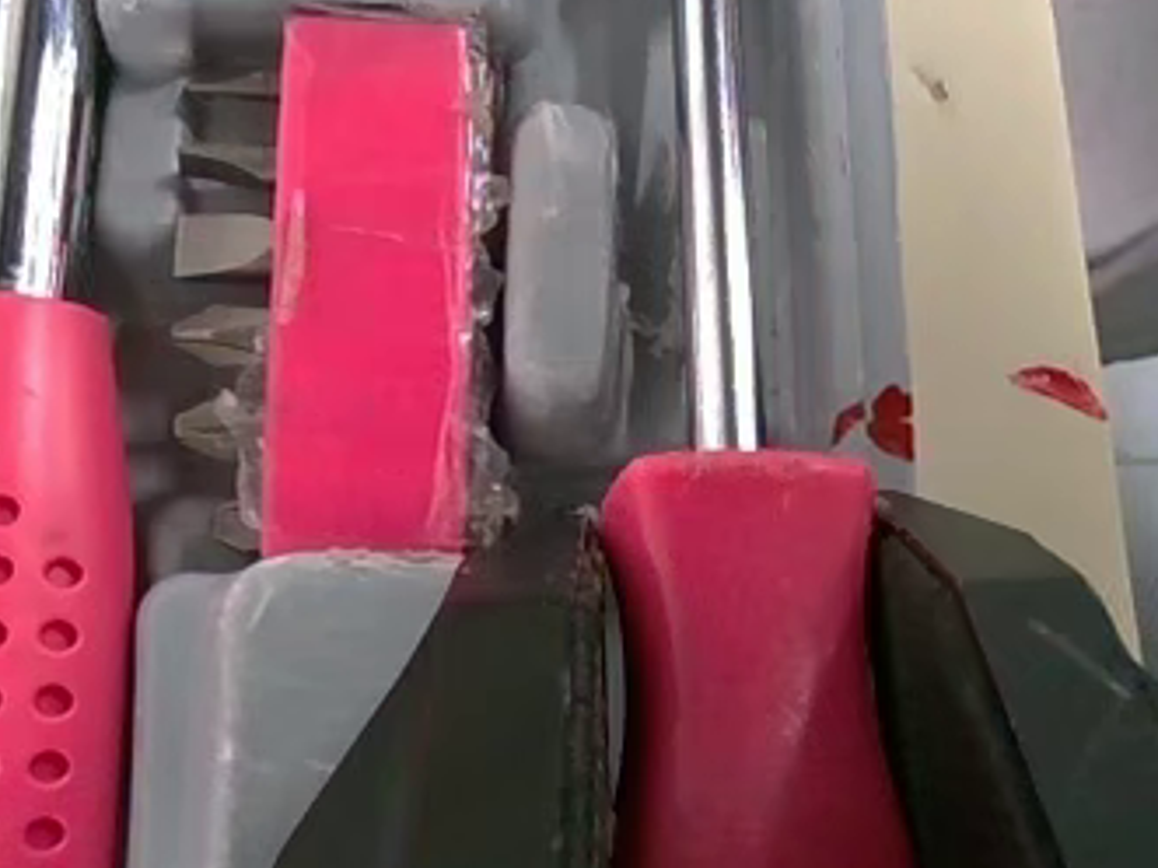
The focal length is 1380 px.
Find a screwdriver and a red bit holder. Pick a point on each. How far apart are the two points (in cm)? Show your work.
Screwdriver: pixel (704, 201), depth ≈ 11.7 cm
Red bit holder: pixel (372, 271), depth ≈ 11.0 cm
Gap across the image ≈ 2.8 cm
Depth gap = 11.7 - 11.0 = 0.7 cm
Distance = √(gap across the image² + depth gap²) = √(2.8² + 0.7²) = 2.9 cm
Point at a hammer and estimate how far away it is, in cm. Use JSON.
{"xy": [22, 271], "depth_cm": 10.9}
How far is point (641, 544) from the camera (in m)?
0.09
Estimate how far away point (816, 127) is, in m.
0.12
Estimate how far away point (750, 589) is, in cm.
8.8
